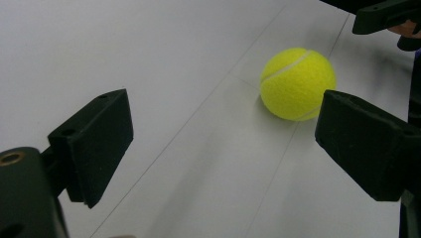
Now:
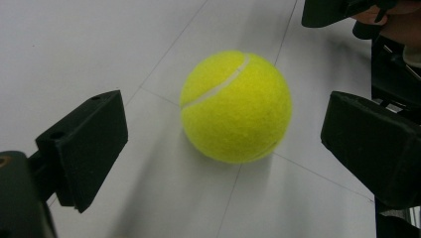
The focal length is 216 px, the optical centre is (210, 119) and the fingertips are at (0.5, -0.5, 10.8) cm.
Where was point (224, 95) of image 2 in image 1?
[294, 69]
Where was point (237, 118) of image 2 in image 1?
[301, 82]
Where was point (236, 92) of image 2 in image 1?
[302, 68]
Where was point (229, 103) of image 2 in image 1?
[297, 74]
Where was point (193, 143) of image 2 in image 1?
[265, 104]
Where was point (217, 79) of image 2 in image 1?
[290, 61]
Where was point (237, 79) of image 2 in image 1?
[302, 61]
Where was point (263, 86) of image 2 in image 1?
[318, 66]
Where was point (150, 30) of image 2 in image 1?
[233, 38]
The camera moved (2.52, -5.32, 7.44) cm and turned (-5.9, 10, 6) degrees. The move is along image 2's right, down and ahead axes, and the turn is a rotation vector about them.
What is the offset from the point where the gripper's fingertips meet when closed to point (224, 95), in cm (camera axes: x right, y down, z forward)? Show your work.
Same point in image 1: (294, 69)
Lens distortion: small
Without the rotation = (294, 69) rotated by (5.9, -10, -6) degrees = (248, 41)
Disparity in y = 41 - 95 = -54 px
Pixels from centre = 41 - 119 = -78 px
Depth = (focal length * move down - pixels from centre * move ahead) / disparity = (216 * (-5.32) - (-78) * 7.44) / (-54) = (-1149.12 - (-580.32)) / (-54) = -568.8 / (-54) = 10.5 cm
Right of the camera = (x - centre x) * depth / focal length = (224 - 210) * 10.5 / 216 = 0.7 cm
Down from the camera = (y - centre y) * depth / focal length = (95 - 119) * 10.5 / 216 = -1.2 cm
From the fingertips = (right, down, depth) - fingertips = (0.7, -1.2, 10.5) - (0.5, -0.5, 10.8) = (0.2, -0.7, -0.3) cm
Between the fingers? yes
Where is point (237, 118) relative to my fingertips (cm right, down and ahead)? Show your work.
Same point in image 1: (301, 82)
Lens distortion: small
Without the rotation = (301, 82) rotated by (5.9, -10, -6) degrees = (256, 54)
Disparity in y = 54 - 118 = -64 px
Pixels from centre = 54 - 119 = -65 px
Depth = (focal length * move down - pixels from centre * move ahead) / disparity = (216 * (-5.32) - (-65) * 7.44) / (-64) = (-1149.12 - (-483.6)) / (-64) = -665.52 / (-64) = 10.4 cm
Right of the camera = (x - centre x) * depth / focal length = (237 - 210) * 10.4 / 216 = 1.3 cm
Down from the camera = (y - centre y) * depth / focal length = (118 - 119) * 10.4 / 216 = 0.0 cm
From the fingertips = (right, down, depth) - fingertips = (1.3, 0.0, 10.4) - (0.5, -0.5, 10.8) = (0.8, 0.5, -0.4) cm
Between the fingers? yes
